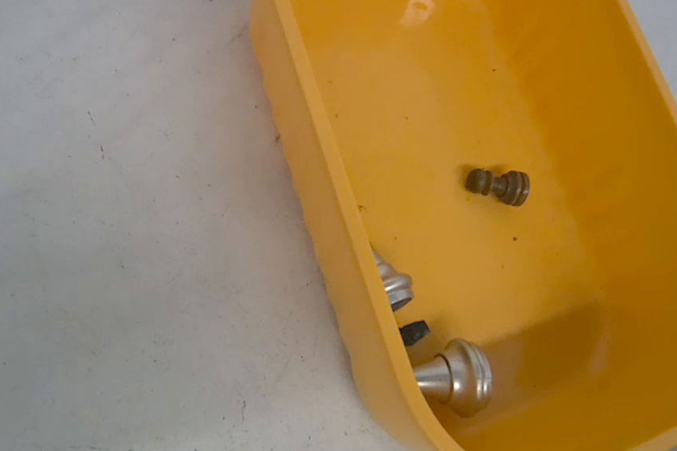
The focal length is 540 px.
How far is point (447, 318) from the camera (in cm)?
23.6
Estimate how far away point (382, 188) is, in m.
0.244
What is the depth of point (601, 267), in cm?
26.0
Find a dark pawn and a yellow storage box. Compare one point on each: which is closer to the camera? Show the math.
Dark pawn: pixel (498, 186), depth ≈ 25.4 cm
Yellow storage box: pixel (485, 62), depth ≈ 28.1 cm
Depths: 25.4 < 28.1
Answer: dark pawn
